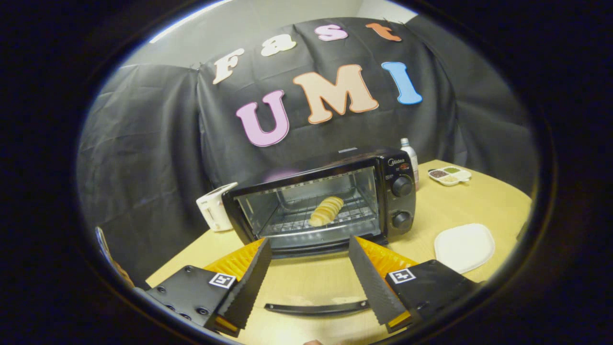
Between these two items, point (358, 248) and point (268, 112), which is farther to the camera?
point (268, 112)

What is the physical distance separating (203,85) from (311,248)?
126.9 centimetres

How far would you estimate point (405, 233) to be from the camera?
0.280 metres

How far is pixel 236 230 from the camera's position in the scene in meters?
0.262

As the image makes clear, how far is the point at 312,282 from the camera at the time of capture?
218 mm

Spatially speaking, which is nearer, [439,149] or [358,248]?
[358,248]

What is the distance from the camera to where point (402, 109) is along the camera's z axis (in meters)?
0.591

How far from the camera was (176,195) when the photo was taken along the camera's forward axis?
0.633 metres

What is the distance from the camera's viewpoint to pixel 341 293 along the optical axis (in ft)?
0.588

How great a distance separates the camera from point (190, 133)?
0.740m

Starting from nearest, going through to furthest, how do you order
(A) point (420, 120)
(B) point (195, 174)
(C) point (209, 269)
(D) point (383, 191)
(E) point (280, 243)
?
(C) point (209, 269)
(D) point (383, 191)
(E) point (280, 243)
(A) point (420, 120)
(B) point (195, 174)

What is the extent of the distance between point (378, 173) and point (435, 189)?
373mm

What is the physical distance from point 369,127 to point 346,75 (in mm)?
321

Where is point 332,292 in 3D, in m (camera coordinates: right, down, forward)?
(0.035, 0.211, 0.187)

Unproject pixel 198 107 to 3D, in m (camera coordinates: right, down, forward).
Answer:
(-0.781, -0.571, 0.773)

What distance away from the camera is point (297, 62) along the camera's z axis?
1.947 feet

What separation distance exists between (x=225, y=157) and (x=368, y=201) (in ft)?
2.655

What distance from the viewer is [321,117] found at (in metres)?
0.660

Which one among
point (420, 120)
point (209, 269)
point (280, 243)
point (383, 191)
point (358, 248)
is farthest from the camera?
point (420, 120)

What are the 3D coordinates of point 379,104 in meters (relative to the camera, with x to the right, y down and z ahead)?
(0.323, -0.397, 0.604)

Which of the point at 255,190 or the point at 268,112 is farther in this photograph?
the point at 268,112

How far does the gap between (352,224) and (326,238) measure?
6.5 cm

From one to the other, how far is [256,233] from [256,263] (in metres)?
0.205
